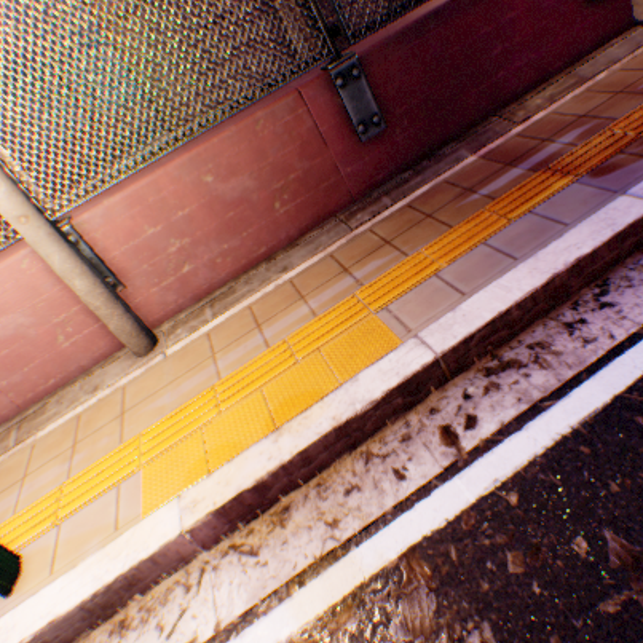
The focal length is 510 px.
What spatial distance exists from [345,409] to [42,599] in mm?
1592

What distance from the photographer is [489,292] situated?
2.53 m

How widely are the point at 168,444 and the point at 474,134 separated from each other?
10.8 ft

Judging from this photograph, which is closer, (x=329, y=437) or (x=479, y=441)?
(x=479, y=441)

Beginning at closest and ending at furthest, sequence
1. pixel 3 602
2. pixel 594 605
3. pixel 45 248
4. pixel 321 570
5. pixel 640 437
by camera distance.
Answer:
pixel 594 605, pixel 640 437, pixel 321 570, pixel 3 602, pixel 45 248

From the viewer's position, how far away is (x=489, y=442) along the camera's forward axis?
2.12 meters

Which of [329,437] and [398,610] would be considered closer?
[398,610]

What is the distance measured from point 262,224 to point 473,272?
1.90 metres

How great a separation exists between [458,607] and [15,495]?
2.79 m

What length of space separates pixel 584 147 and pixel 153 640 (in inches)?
140

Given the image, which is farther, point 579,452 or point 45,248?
point 45,248

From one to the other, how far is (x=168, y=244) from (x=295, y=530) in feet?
7.95

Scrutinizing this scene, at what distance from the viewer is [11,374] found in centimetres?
398

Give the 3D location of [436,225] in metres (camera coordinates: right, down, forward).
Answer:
(0.78, -0.64, 3.33)

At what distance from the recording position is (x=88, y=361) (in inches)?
161

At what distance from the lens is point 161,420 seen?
123 inches

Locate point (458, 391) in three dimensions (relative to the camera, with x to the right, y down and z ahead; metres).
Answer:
(0.66, 0.33, 2.40)

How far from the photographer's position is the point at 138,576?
2366mm

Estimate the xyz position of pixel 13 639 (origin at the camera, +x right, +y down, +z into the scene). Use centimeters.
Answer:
(-129, 135, 236)

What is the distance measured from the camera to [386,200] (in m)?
3.96

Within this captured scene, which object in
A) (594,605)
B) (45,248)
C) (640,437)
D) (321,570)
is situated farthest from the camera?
(45,248)

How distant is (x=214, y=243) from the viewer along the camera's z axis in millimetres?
3995

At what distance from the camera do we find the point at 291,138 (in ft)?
12.6
